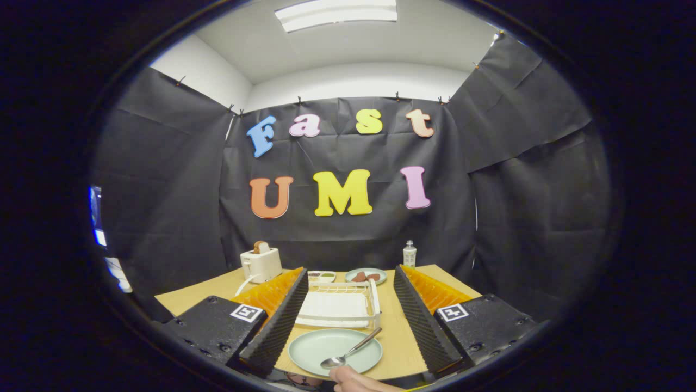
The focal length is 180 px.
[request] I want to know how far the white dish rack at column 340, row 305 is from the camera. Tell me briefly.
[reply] I'd estimate 47 cm.
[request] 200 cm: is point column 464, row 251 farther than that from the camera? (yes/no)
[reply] No
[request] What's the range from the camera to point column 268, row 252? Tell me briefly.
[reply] That's 72 cm.
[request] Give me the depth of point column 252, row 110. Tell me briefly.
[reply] Its depth is about 112 cm.
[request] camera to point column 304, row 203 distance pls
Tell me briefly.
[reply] Roughly 103 cm from the viewpoint.
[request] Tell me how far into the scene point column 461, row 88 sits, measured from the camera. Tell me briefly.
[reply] The camera is 83 cm from point column 461, row 88.
